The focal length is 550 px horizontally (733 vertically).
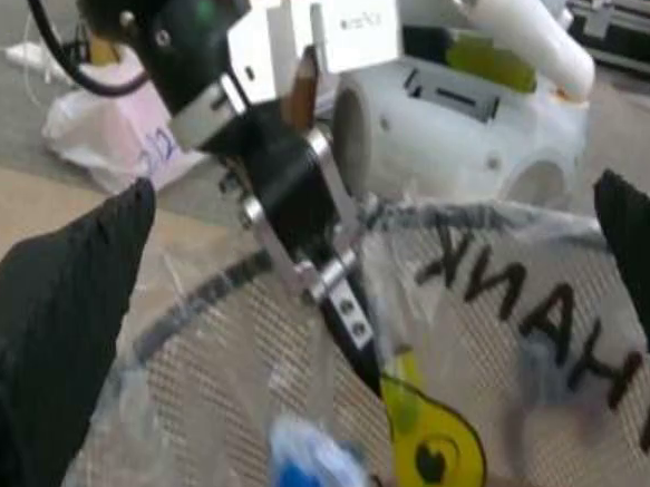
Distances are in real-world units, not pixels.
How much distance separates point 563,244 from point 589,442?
2.49 inches

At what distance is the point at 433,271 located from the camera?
0.24 metres

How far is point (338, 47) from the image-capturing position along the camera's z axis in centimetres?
24.1

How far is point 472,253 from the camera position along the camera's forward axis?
0.754 feet

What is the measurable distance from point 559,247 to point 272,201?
11.5 cm

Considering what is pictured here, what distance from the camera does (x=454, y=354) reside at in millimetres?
238

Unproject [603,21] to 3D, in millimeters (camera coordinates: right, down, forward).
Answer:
(1348, -807, 2558)

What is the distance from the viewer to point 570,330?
0.22m

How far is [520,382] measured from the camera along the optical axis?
231 mm

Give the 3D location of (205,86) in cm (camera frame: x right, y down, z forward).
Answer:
(-4.7, -4.6, 21.1)

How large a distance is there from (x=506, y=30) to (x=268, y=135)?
0.79 meters

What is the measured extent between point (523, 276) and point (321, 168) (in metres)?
0.09

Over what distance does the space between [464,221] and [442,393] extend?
0.192ft

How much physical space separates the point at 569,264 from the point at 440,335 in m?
0.06

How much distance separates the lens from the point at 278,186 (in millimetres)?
211

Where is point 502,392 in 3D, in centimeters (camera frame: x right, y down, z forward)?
(7.6, 4.8, 23.5)

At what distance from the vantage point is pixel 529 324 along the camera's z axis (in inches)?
8.93

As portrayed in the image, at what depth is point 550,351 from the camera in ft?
0.74
